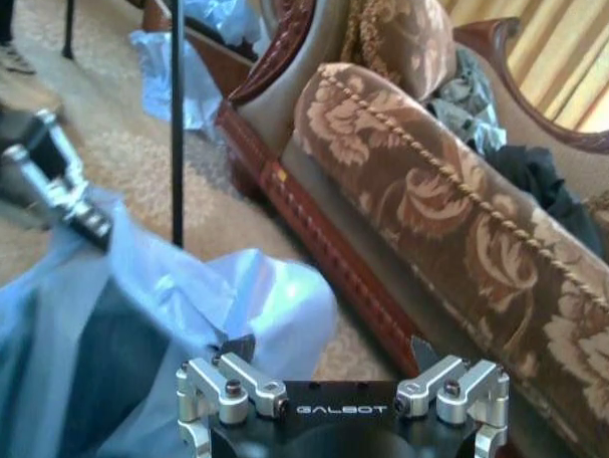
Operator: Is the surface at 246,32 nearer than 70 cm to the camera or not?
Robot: no
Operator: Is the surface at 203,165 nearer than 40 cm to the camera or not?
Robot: no
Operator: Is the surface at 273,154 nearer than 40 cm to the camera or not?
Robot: no
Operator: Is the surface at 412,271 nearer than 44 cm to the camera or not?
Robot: no
